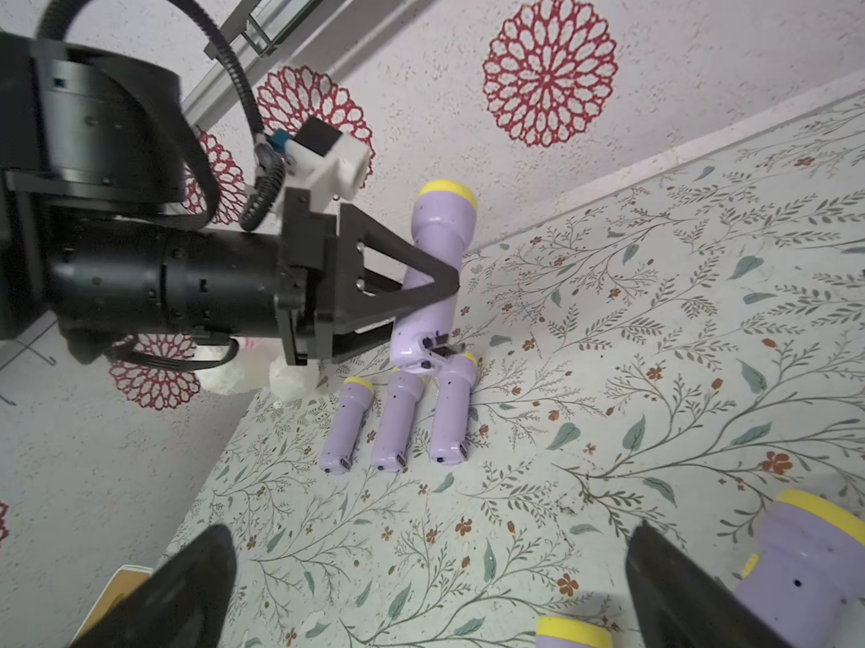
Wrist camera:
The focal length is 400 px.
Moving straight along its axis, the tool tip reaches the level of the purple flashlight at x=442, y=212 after 196 mm.
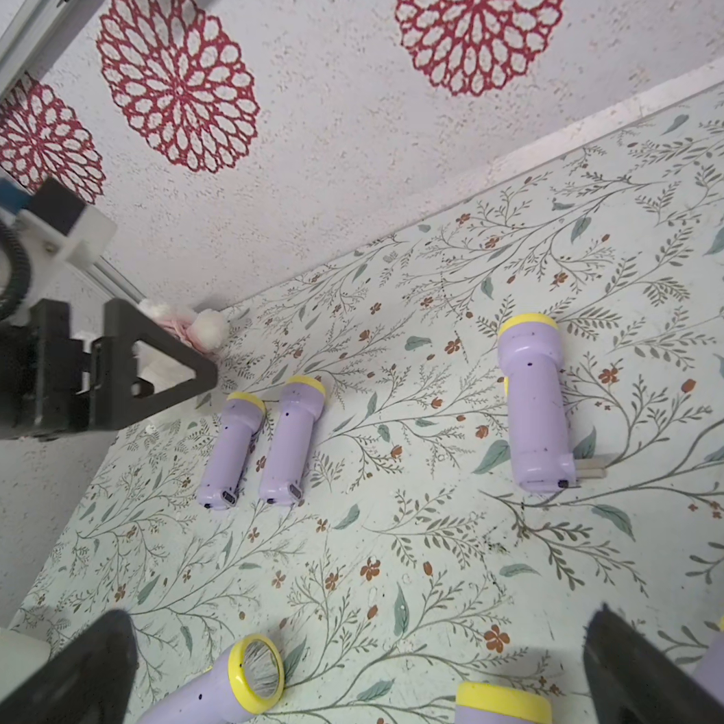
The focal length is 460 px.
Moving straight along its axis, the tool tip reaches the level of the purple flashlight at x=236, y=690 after 122 mm.
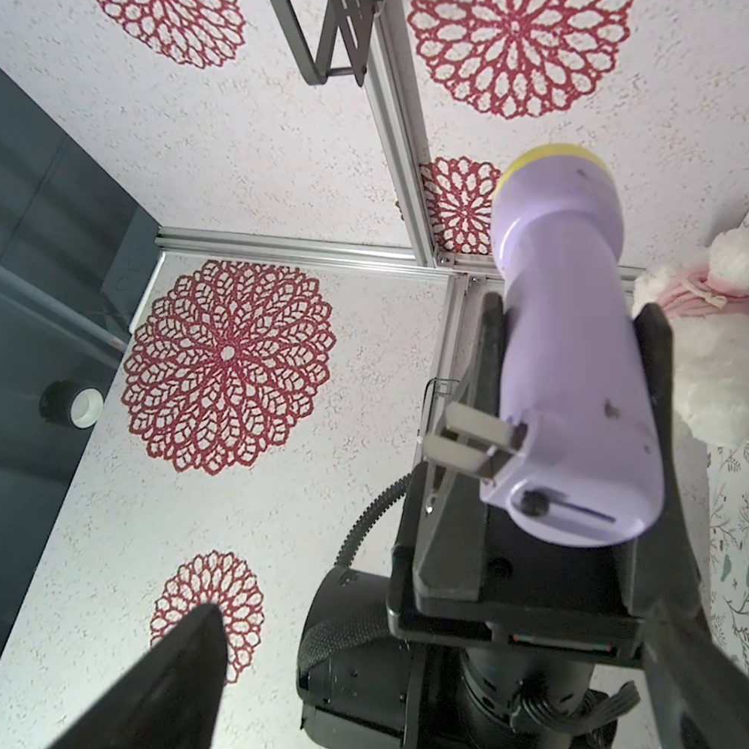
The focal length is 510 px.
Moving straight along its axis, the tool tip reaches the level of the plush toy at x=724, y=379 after 268 mm.
